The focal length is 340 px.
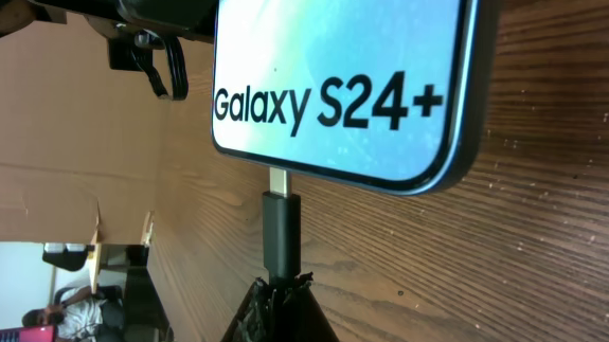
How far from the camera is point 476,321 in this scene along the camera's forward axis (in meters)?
0.159

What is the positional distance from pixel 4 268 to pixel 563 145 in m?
2.785

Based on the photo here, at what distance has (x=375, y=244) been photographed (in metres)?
0.214

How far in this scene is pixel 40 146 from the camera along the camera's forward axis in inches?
24.37

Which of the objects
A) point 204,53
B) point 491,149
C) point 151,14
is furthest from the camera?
point 204,53

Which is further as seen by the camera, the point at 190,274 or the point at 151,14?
the point at 190,274

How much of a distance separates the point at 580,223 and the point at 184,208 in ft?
1.727

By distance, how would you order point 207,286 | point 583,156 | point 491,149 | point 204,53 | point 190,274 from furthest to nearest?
1. point 204,53
2. point 190,274
3. point 207,286
4. point 491,149
5. point 583,156

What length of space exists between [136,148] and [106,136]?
0.061 metres

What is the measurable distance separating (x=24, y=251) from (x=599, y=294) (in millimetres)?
2731

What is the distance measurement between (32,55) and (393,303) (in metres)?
0.712

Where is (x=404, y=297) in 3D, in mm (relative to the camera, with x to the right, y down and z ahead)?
(55, 70, 193)

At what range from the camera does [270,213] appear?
0.298ft

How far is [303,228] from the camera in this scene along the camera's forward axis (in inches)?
10.96

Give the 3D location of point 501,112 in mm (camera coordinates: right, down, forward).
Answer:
(90, -27, 161)

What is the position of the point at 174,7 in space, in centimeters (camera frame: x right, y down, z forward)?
(-3.8, -4.8, 9.9)

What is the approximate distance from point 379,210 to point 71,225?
0.704 metres

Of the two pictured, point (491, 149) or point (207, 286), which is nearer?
point (491, 149)

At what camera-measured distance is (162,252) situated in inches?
26.03

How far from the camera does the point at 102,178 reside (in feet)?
2.262

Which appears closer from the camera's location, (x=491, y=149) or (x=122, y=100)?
(x=491, y=149)

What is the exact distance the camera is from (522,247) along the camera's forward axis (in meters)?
0.148

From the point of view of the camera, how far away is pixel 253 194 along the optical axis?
358mm
